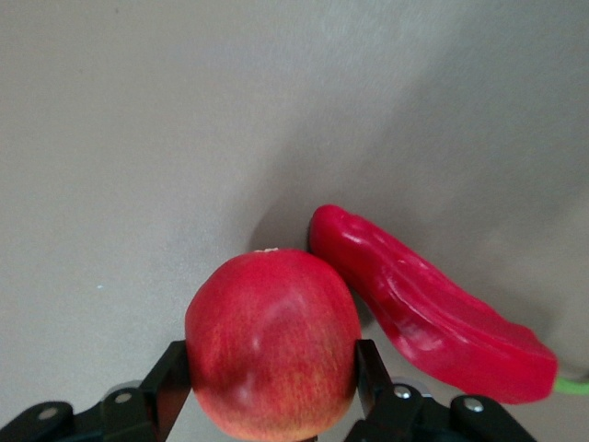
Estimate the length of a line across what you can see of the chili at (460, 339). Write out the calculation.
Real size ≈ 11.3 cm
Edges: (308, 236), (545, 397)
Apparent size = sqrt((545 - 308)^2 + (397 - 236)^2) = 287 px
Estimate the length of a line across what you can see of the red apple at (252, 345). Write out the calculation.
Real size ≈ 6.3 cm
Edges: (186, 345), (354, 345)
Apparent size = 354 - 186 = 168 px
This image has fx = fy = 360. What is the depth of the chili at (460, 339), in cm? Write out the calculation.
Depth = focal length * real size / apparent size = 360 * 11.3 / 287 = 14.2 cm
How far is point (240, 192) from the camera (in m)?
0.179
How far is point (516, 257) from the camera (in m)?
0.170
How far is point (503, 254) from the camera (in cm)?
17.1
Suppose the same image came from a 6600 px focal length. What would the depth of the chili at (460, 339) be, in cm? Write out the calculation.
Depth = focal length * real size / apparent size = 6600 * 11.3 / 287 = 259.9 cm
